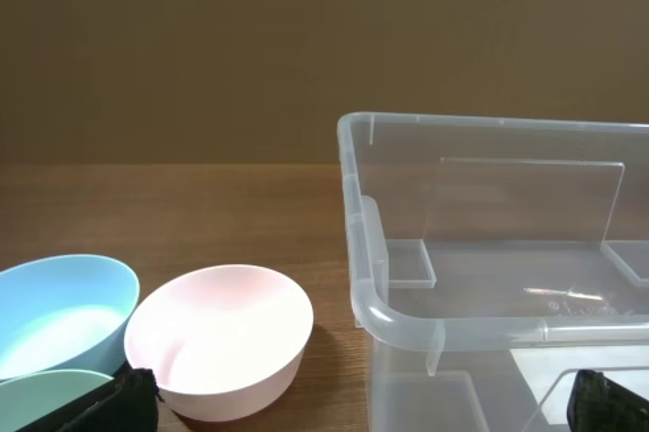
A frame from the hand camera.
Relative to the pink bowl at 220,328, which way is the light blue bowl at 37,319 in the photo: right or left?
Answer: Left.
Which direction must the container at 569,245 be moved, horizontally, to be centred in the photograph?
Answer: Left.
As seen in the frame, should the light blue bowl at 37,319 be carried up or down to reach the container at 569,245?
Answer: Up.
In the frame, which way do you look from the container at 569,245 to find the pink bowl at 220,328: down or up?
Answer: Down.
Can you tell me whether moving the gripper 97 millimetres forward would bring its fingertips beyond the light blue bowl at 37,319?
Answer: No.
